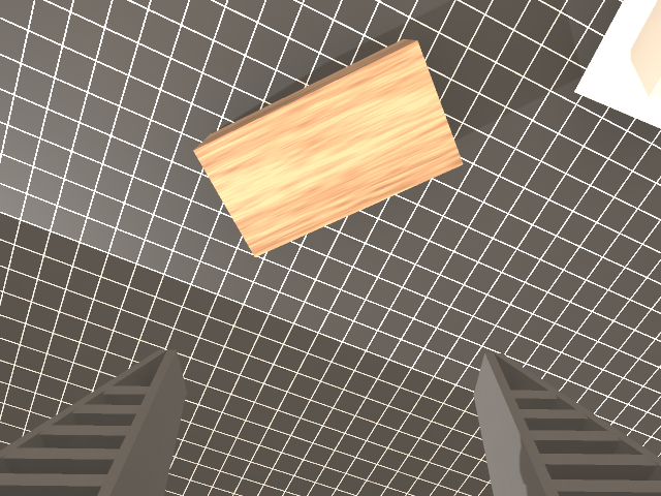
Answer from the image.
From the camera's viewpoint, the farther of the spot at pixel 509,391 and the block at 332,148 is the block at 332,148.
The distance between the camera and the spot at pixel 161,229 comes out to 184 millimeters.
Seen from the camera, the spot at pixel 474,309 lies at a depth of 200 millimeters.
